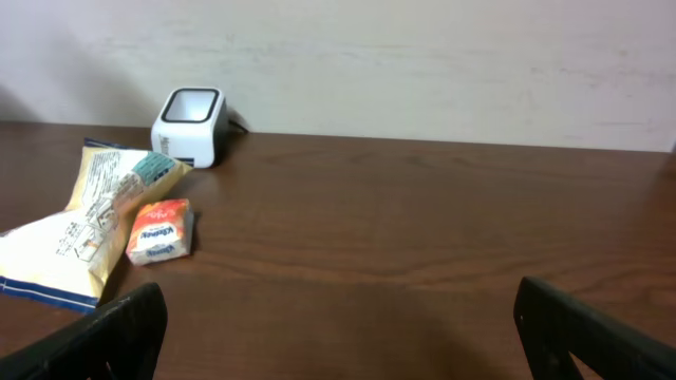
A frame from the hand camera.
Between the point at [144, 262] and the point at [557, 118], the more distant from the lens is the point at [557, 118].
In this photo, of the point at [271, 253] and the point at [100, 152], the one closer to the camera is the point at [271, 253].
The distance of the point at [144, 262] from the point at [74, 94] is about 46.7 centimetres.
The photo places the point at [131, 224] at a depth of 34.4 centimetres.
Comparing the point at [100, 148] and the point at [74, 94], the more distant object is the point at [74, 94].
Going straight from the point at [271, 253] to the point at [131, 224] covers 14.5 centimetres.
